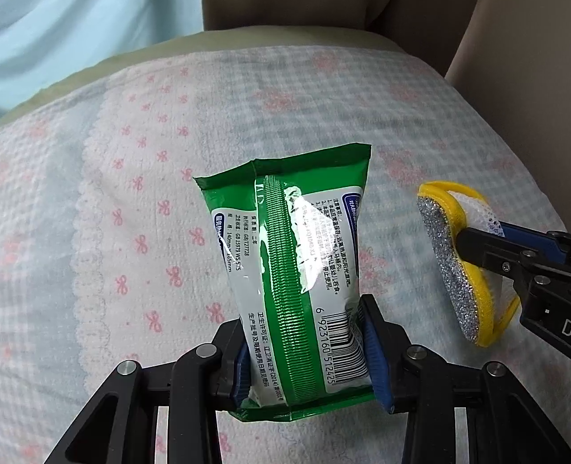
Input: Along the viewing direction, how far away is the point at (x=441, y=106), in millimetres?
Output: 311 millimetres
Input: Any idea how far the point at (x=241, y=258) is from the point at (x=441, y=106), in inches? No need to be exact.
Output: 15 inches
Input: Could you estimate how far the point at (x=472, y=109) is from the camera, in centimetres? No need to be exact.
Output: 32 centimetres
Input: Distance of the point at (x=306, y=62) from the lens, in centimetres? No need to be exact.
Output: 33 centimetres
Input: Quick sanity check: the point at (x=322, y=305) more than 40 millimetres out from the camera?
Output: yes
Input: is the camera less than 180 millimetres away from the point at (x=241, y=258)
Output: yes
